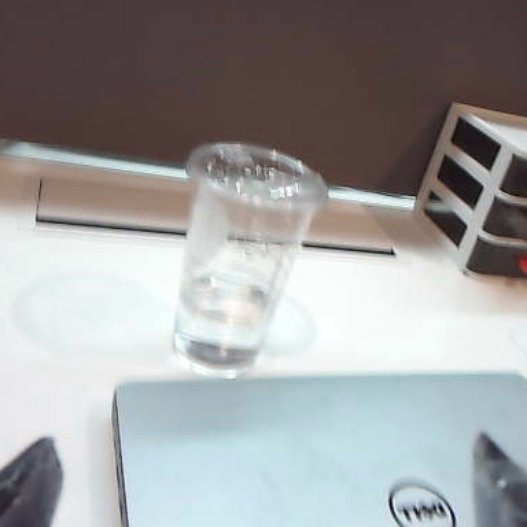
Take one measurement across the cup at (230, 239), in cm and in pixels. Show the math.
Physical size ≈ 16.0 cm
Edges: (180, 355), (270, 150)
Size in pixels = sqrt((270 - 180)^2 + (355 - 150)^2) = 224 px
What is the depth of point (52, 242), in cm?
53.4
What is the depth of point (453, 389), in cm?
46.7
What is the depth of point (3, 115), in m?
0.629
